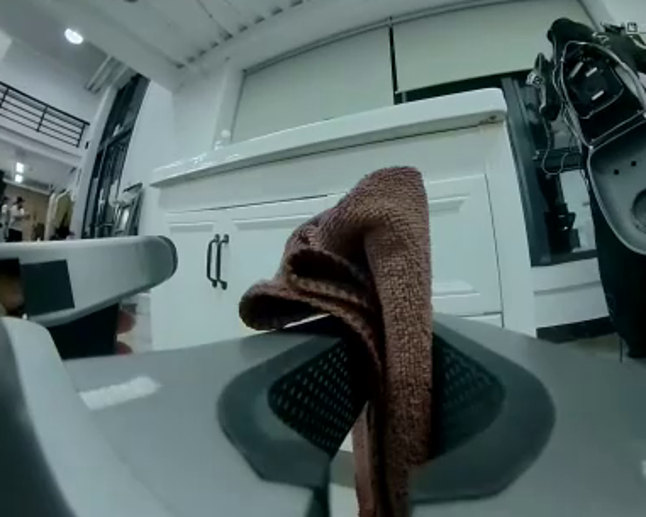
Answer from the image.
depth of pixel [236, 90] 8.2 ft
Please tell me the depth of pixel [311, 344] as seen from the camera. 0.3 ft
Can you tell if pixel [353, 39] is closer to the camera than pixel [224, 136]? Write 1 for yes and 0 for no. 1
